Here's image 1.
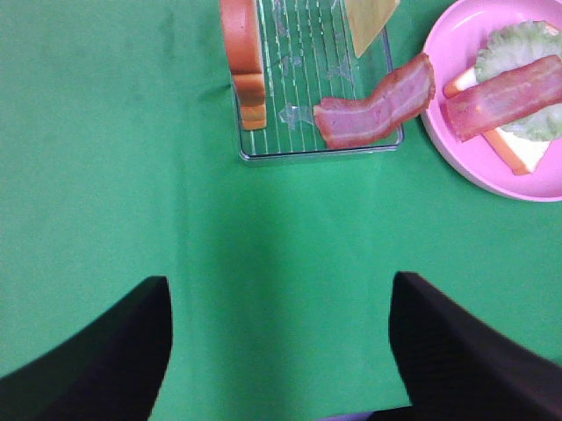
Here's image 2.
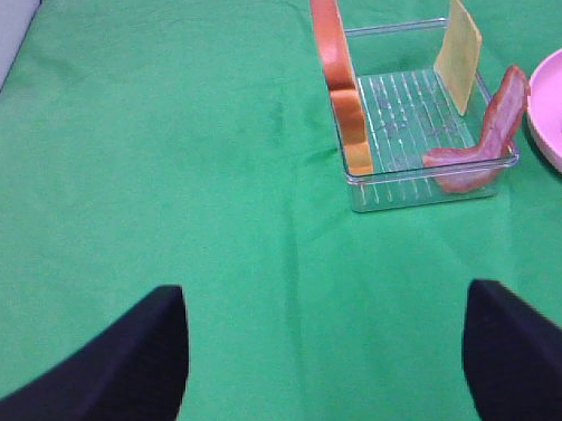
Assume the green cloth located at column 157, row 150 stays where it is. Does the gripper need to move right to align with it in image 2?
No.
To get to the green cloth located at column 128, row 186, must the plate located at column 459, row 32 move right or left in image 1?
Left.
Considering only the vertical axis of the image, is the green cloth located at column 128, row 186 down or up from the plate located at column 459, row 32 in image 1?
Down.
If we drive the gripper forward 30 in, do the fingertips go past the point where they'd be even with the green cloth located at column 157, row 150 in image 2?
Yes.
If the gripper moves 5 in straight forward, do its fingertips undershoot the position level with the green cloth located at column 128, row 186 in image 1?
Yes.
